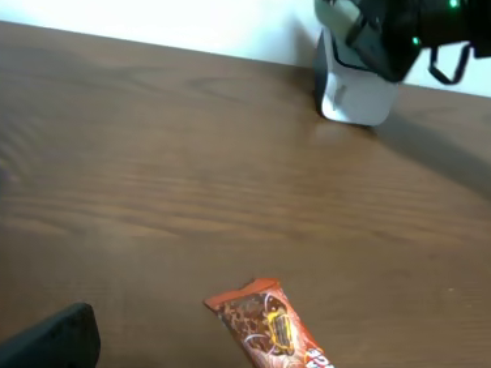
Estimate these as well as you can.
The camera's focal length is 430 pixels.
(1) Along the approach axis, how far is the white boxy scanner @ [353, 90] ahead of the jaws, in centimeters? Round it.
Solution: 42 centimeters
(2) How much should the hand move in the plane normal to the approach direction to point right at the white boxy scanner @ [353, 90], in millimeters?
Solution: right: 66 millimeters / down: 52 millimeters
